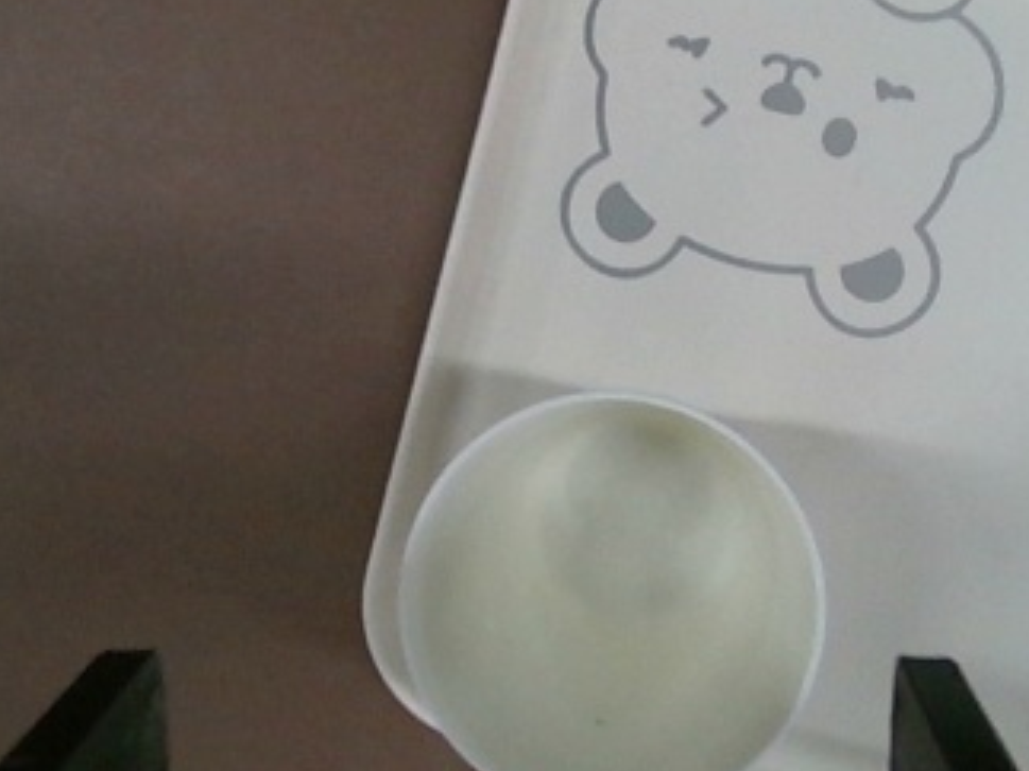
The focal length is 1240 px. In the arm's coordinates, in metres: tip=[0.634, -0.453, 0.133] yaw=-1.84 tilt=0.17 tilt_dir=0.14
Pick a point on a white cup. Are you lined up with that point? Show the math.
White cup: pixel (613, 568)
Spot straight below the gripper: (604, 546)
Offset right in the image ≈ 0.003 m
Offset up in the image ≈ -0.006 m
Image right, in the arm's axes = (cos(yaw), sin(yaw)) = (cos(-1.84), sin(-1.84)) = (-0.266, -0.964)
Image up, in the arm's axes = (-sin(yaw), cos(yaw)) = (0.964, -0.266)
Move = offset right × image right + offset up × image up = 0.003 × (-0.266, -0.964) + (-0.006) × (0.964, -0.266) = (-0.007, -0.001) m
Target = tip + move = (0.634, -0.453) + (-0.007, -0.001) = (0.627, -0.454) m
Length of the move = √((-0.007)² + (-0.001)²) = 0.007 m
Lined up (within 0.02 m)? 0.007 < 0.02, so yes
